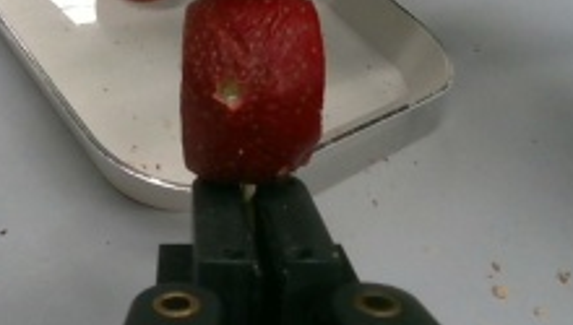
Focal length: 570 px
point [279, 321] depth estimate: 75 millimetres
point [563, 6] depth estimate: 356 millimetres
point [136, 219] depth estimate: 145 millimetres
point [1, 97] depth estimate: 153 millimetres
point [261, 172] depth estimate: 91 millimetres
point [141, 222] depth estimate: 145 millimetres
point [313, 313] depth from viewpoint: 75 millimetres
point [313, 313] / point [563, 6] distance: 337 millimetres
